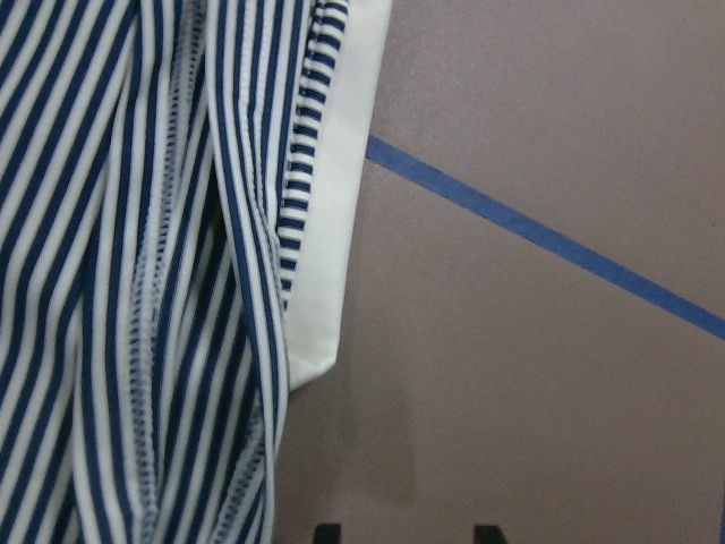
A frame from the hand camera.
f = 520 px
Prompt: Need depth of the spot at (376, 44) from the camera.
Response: About 0.195 metres from the camera.

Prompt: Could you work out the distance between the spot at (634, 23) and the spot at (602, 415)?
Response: Approximately 0.200 metres.

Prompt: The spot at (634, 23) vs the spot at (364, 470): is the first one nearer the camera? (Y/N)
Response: N

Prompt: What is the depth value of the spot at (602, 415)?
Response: I'd estimate 0.221 metres.

